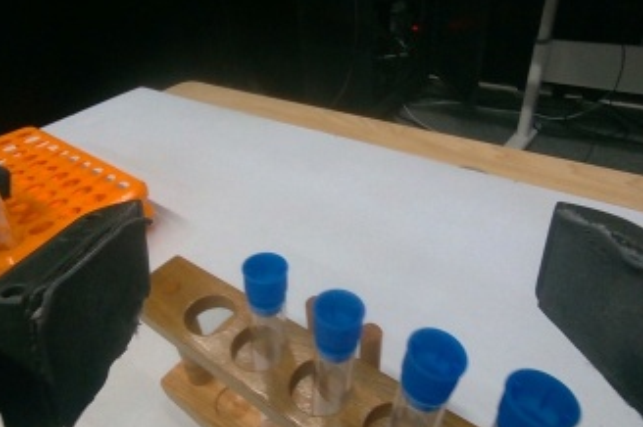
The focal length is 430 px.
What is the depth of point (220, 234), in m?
0.369
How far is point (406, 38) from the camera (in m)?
2.022
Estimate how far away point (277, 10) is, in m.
1.633
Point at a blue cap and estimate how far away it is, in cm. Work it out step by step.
Pixel: (434, 367)
Opposite edges: (402, 370), (465, 370)
Size in the image = 465 - 402 = 63 px
Physical size ≈ 1.6 cm
Distance from the camera = focal length · physical size / size in the image = 430 · 1.6 / 63 = 10.9 cm
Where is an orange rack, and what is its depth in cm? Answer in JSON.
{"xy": [67, 183], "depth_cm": 37.8}
